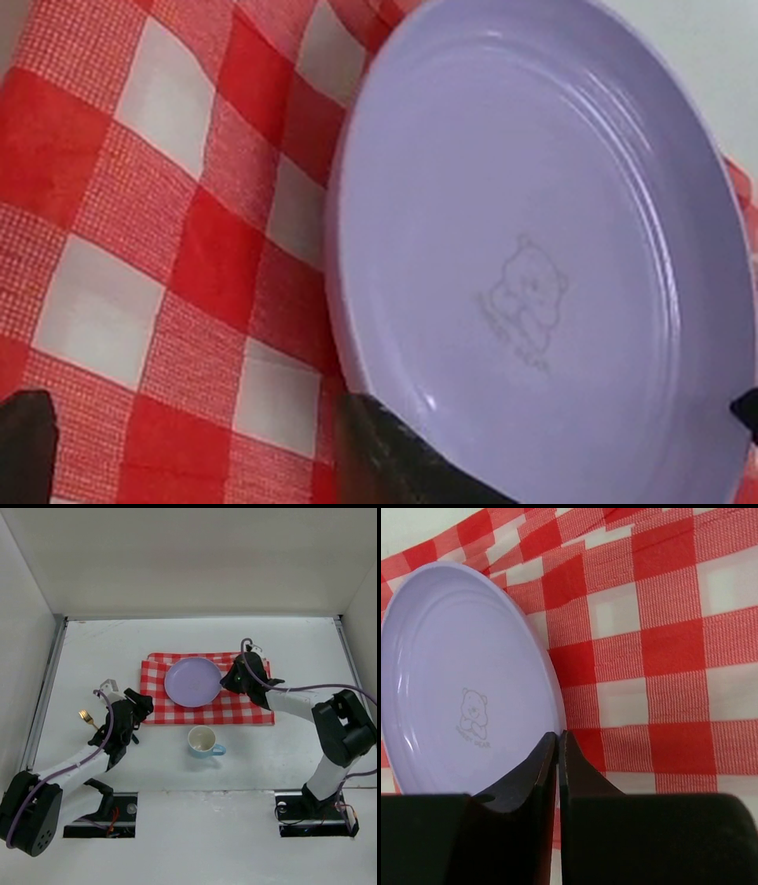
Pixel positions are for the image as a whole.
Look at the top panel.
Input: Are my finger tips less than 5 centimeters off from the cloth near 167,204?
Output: No
